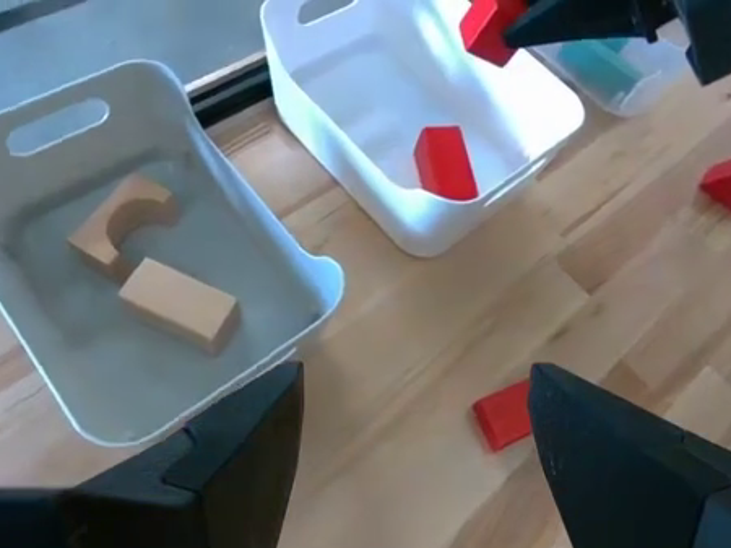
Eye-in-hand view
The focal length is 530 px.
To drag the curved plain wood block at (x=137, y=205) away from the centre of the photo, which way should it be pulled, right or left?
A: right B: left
B: left
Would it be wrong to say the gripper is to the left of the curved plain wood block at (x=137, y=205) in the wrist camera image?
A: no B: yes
B: yes
